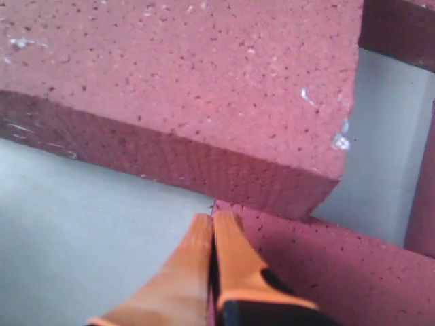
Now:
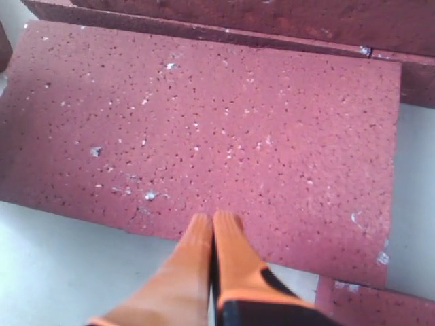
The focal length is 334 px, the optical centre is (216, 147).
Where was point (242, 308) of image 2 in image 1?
on the gripper
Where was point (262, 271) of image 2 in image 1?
on the gripper
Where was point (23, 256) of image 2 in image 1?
out of view
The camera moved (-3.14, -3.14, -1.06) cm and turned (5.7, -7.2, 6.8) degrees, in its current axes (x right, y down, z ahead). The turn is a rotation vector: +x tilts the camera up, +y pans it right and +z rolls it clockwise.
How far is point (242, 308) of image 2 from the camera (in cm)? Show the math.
Same point in image 1: it moves with the camera, so can't triangulate
Estimated depth ≈ 6.4 cm
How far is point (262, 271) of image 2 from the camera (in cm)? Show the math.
Same point in image 1: it moves with the camera, so can't triangulate
Estimated depth ≈ 8.0 cm
